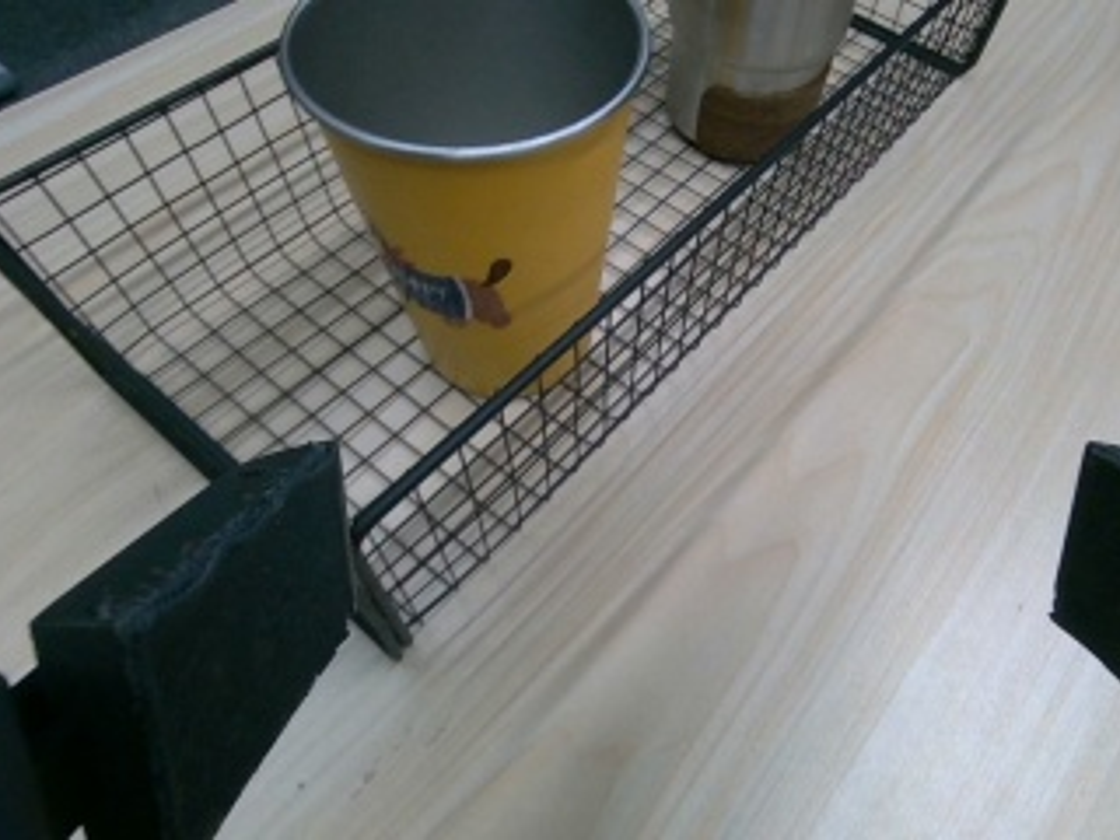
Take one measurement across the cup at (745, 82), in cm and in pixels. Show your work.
Actual size ≈ 6.2 cm
Endpoints: (670, 82), (824, 82)
Size in the image = 824 − 670 = 154 px
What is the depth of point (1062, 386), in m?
0.277
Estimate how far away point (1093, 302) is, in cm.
29.9
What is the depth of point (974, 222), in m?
0.319
